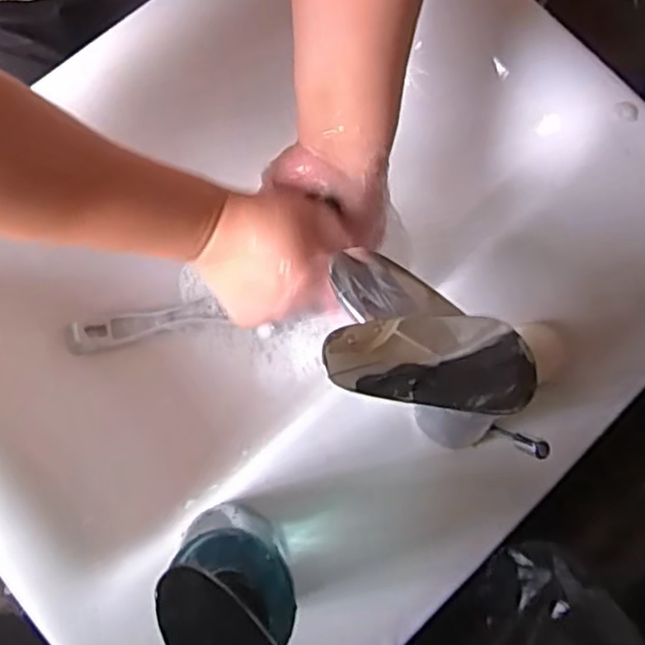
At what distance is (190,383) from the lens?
20.98 inches

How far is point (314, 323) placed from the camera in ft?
1.839

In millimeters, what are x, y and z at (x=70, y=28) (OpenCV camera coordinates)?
(-211, -246, 489)

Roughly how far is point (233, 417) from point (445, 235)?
22.7cm

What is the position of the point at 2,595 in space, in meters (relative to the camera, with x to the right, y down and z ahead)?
(-0.241, 0.198, 0.496)

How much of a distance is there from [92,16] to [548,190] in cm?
39.0

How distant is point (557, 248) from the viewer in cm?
49.2

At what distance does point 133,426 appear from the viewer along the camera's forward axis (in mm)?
494

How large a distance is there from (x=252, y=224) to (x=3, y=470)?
0.226 metres

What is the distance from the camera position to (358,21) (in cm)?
35.3

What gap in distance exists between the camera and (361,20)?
0.352 meters

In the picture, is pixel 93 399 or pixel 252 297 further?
pixel 93 399

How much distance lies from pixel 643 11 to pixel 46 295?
0.716 meters

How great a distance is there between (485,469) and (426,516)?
4.9 cm

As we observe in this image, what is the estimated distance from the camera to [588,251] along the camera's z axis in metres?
0.489

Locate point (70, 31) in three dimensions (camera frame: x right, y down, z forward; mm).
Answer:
(-212, -244, 492)

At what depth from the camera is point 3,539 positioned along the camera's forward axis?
406 mm

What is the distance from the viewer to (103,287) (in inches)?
20.56

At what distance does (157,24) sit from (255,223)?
216 millimetres

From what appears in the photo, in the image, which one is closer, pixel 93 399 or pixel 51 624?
pixel 51 624
